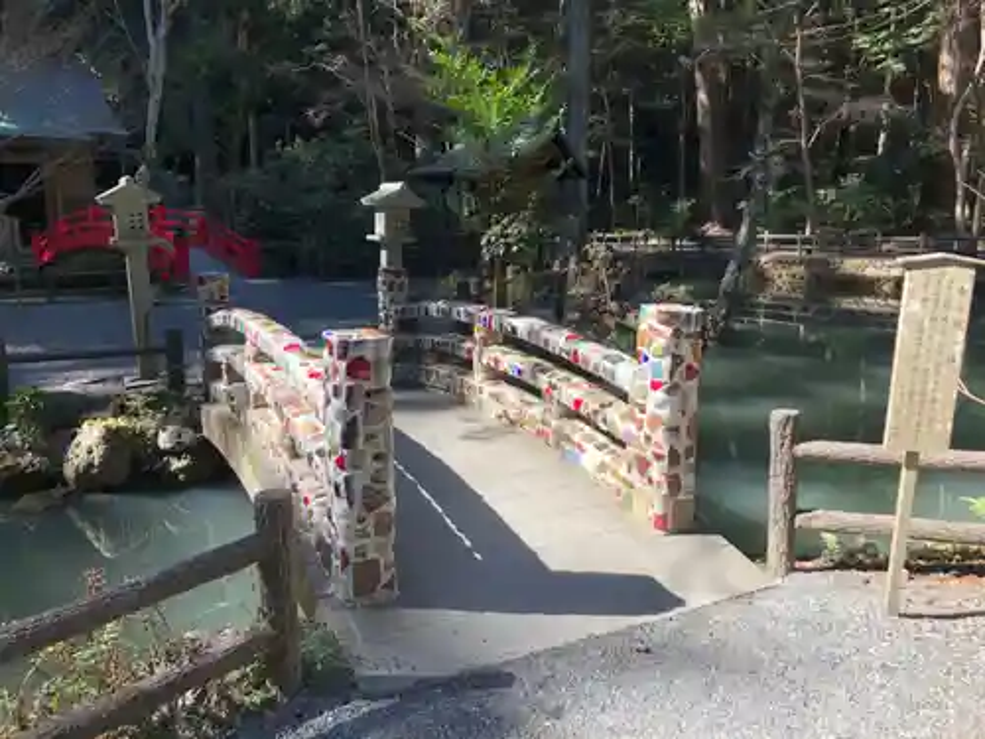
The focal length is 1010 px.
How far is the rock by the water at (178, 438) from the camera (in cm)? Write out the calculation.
Edge pixels: (156, 438), (199, 438)
Real size ≈ 36.4 cm
Size in the image = 199 - 156 = 43 px
Distance from the camera = focal length * real size / size in the image = 1010 * 36.4 / 43 = 855.0 cm
